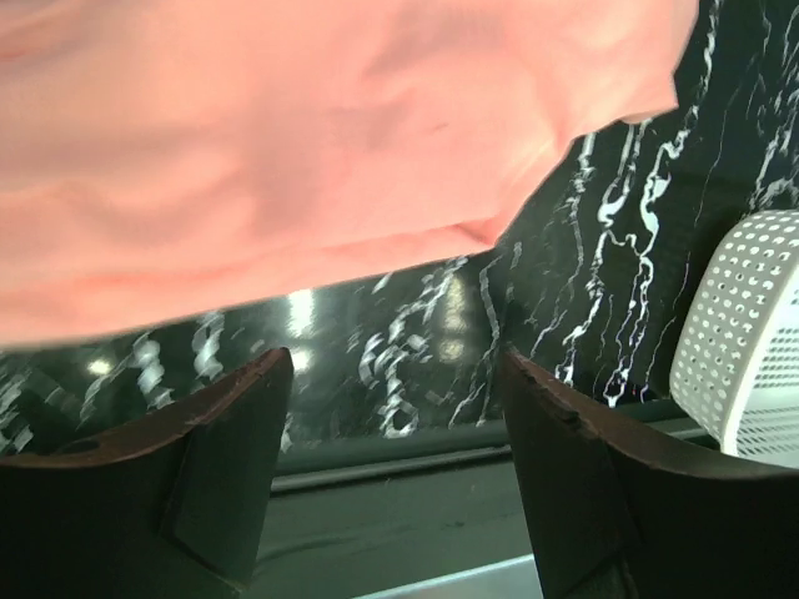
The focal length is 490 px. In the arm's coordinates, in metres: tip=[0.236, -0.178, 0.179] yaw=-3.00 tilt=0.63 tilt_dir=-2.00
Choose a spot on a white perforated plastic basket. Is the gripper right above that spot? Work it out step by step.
White perforated plastic basket: pixel (737, 361)
Where the gripper would land: (296, 249)
Offset right in the image ≈ 0.318 m
Offset up in the image ≈ -0.094 m
Image right, in the arm's axes = (cos(yaw), sin(yaw)) = (cos(-3.00), sin(-3.00)) = (-0.990, -0.141)
Image up, in the arm's axes = (-sin(yaw), cos(yaw)) = (0.141, -0.990)
Move = offset right · image right + offset up · image up = 0.318 · (-0.990, -0.141) + (-0.094) · (0.141, -0.990) = (-0.328, 0.048) m
Goal = tip + move = (0.236, -0.178) + (-0.328, 0.048) = (-0.092, -0.130) m
Length of the move = √((-0.328)² + 0.048²) = 0.331 m
Lined up (within 0.02 m)? 0.331 ≥ 0.02, so no
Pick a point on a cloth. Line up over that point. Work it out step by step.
Cloth: pixel (206, 155)
Where the gripper would land: (296, 249)
Offset right in the image ≈ -0.045 m
Offset up in the image ≈ 0.055 m
Image right, in the arm's axes = (cos(yaw), sin(yaw)) = (cos(-3.00), sin(-3.00)) = (-0.990, -0.141)
Image up, in the arm's axes = (-sin(yaw), cos(yaw)) = (0.141, -0.990)
Move = offset right · image right + offset up · image up = -0.045 · (-0.990, -0.141) + 0.055 · (0.141, -0.990) = (0.052, -0.048) m
Goal = tip + move = (0.236, -0.178) + (0.052, -0.048) = (0.288, -0.226) m
Length of the move = √(0.052² + (-0.048)²) = 0.071 m
Already lined up (within 0.02 m)? 0.071 ≥ 0.02, so no
